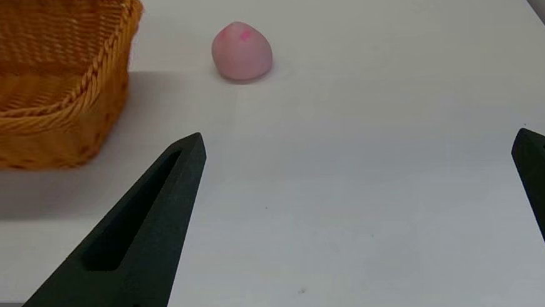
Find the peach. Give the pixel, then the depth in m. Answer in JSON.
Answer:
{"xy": [242, 52], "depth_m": 0.423}

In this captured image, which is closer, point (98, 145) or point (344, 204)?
point (344, 204)

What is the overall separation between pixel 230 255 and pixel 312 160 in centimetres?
11.0

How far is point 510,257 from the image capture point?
26.5cm

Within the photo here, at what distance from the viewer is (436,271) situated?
0.265m

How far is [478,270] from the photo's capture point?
26.2 cm

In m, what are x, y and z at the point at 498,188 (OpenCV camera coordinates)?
(0.184, 0.028, 0.309)

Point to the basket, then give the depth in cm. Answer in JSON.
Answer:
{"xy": [20, 77], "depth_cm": 46.8}

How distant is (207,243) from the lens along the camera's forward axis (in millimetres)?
301

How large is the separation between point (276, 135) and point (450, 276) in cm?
19.4

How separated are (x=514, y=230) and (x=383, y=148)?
0.125m

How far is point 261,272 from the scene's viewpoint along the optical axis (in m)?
0.279

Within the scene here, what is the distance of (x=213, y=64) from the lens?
473mm

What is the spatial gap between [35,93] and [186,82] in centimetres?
15.1

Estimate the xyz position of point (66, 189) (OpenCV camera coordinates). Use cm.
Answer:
(-16.8, 3.0, 35.5)

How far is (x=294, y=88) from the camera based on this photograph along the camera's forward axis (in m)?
0.427

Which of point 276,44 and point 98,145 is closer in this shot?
point 98,145

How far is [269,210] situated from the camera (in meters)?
0.317

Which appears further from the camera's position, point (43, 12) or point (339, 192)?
point (43, 12)
